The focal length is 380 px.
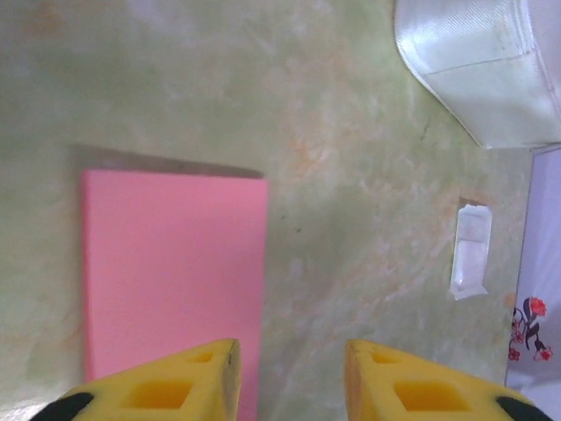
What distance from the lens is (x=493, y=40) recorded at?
259mm

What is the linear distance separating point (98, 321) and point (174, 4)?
14.8 centimetres

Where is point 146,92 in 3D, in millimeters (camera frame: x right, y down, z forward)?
(-60, -53, 171)

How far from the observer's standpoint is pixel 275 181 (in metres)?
0.227

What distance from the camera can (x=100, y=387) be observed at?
67mm

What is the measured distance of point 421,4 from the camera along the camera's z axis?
278mm

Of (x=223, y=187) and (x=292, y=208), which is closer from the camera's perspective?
(x=223, y=187)

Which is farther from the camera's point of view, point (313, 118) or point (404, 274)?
point (404, 274)

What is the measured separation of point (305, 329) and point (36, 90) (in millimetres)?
202

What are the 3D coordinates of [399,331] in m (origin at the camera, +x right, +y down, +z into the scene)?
(0.112, 0.113, 0.347)

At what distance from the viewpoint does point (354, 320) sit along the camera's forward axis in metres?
0.295

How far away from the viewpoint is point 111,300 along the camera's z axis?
16.7 cm

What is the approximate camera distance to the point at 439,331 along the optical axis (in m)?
0.407

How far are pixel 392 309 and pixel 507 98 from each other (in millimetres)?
208

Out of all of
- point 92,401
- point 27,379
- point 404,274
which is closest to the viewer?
point 92,401

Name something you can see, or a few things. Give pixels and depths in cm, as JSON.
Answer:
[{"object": "sheet", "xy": [173, 264], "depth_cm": 18.7}]

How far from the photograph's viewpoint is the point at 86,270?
160 millimetres

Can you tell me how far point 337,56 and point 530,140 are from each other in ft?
0.822
